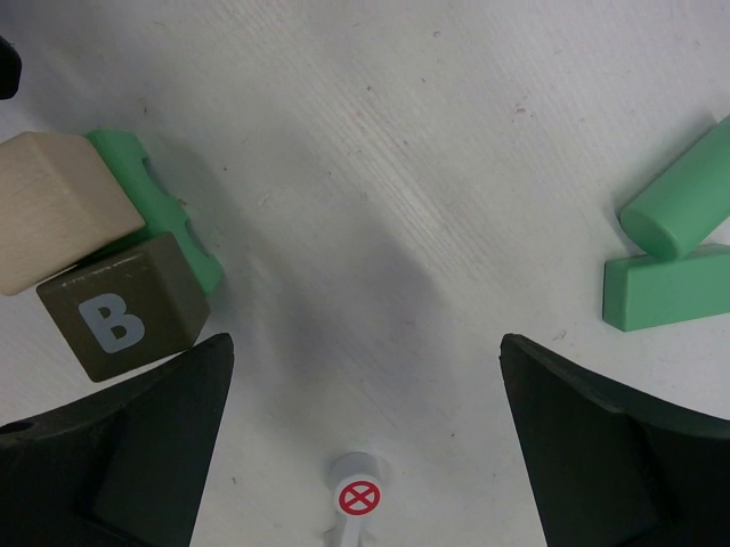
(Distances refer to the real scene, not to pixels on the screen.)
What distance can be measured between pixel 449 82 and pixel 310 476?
17.7 centimetres

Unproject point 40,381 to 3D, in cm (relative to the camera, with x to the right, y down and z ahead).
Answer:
(-13.0, 3.9, 17.3)

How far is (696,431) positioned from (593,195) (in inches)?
5.67

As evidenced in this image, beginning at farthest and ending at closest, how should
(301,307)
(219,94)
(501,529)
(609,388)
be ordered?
1. (501,529)
2. (301,307)
3. (219,94)
4. (609,388)

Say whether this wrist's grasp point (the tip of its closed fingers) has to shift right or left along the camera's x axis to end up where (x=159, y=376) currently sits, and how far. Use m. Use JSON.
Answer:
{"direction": "left", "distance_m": 0.048}

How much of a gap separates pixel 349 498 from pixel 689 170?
192 mm

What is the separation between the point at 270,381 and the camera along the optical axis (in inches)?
7.38

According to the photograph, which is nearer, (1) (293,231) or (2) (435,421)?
(1) (293,231)

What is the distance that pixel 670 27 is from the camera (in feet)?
0.578

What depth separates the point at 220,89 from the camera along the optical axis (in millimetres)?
157

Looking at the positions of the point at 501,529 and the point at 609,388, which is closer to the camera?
the point at 609,388

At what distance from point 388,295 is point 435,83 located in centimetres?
8.4

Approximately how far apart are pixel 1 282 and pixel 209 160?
0.077m

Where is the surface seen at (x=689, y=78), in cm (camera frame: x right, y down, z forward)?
(13.0, -8.4, 18.3)

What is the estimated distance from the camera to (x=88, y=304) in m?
0.113

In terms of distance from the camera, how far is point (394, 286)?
0.185 m

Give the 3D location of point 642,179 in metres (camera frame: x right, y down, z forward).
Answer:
(0.115, -0.043, 0.191)

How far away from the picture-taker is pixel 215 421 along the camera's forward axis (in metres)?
0.130

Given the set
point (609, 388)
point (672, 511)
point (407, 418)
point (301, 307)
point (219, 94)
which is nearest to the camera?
point (672, 511)

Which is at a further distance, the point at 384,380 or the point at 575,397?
the point at 384,380

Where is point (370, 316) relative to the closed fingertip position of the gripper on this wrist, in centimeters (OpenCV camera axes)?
(0.0, -0.3, 3.8)

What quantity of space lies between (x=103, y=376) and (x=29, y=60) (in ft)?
0.361

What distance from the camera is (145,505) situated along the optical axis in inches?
3.54

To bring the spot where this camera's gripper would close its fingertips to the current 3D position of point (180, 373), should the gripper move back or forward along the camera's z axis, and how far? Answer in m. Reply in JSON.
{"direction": "back", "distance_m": 0.041}

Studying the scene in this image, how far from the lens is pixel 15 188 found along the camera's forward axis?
0.338 feet

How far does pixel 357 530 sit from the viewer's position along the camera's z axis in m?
0.197

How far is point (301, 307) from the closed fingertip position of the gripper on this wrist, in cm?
4.3
